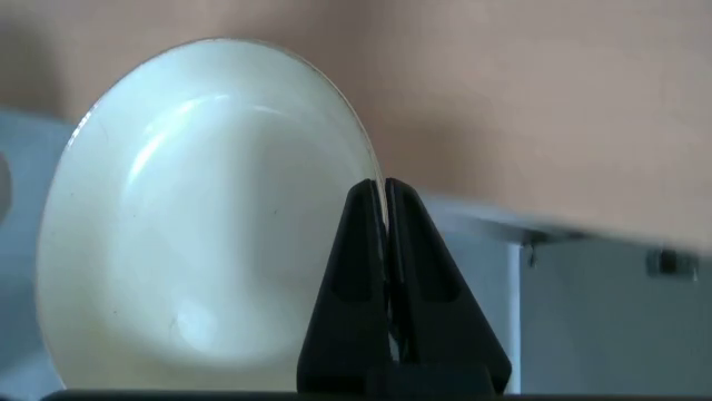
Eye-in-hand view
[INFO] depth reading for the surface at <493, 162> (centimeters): 18.4
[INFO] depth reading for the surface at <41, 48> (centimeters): 25.9
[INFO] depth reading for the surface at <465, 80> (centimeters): 19.5
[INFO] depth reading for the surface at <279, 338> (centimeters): 14.9
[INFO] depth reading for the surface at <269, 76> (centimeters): 14.5
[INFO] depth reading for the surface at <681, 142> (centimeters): 16.9
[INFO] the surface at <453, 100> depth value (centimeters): 19.4
